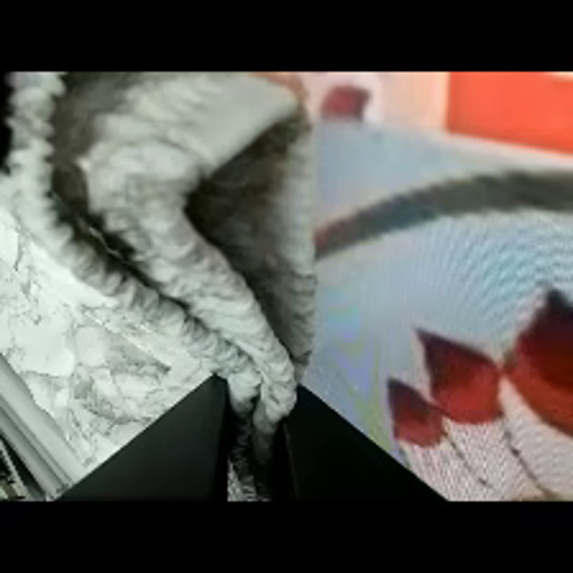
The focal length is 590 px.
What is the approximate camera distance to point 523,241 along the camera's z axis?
9.1 centimetres

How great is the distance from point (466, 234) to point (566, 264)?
0.016 meters

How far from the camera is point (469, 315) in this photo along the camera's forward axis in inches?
4.11

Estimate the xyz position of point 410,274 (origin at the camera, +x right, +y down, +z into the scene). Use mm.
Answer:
(30, -8, 110)

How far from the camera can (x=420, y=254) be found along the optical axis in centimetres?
10.6

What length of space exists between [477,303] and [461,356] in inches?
0.51

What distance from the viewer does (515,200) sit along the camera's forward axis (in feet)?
0.290

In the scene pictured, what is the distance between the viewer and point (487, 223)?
0.094 m

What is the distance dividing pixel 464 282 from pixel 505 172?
0.021 m

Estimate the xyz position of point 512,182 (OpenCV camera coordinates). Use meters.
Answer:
(0.039, -0.020, 0.087)

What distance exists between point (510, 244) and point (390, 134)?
0.027 metres

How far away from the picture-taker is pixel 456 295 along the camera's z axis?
0.104 meters

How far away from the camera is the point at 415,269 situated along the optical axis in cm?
10.9

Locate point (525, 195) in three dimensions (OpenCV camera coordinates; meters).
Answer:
(0.041, -0.018, 0.087)

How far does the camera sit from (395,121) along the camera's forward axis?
0.097 meters

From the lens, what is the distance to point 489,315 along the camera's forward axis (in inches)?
3.99
